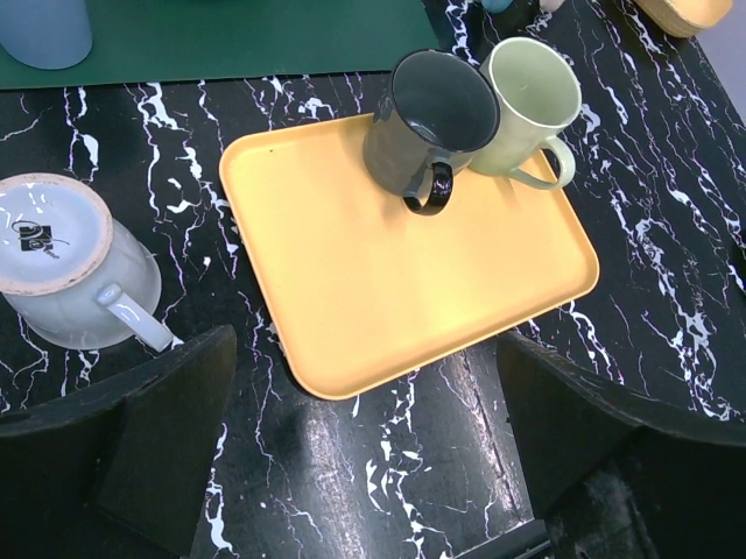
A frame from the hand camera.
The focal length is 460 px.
Does the left side of the frame lie nearer to the handle at (110, 297) than the right side does?
A: no B: yes
B
If the image is cropped to the columns between its left edge and the handle at (110, 297)'s center, is the dark grey mug at (436, 115)'s center inside the crop?
A: yes B: no
B
Does reaching the handle at (110, 297) with the camera take a longer move than reaching the dark grey mug at (436, 115)?
A: no B: yes
A
If y increases upward from the bottom of the image, is the y of the dark grey mug at (436, 115) minus the y of the handle at (110, 297) negative or positive?
A: positive B: negative
A
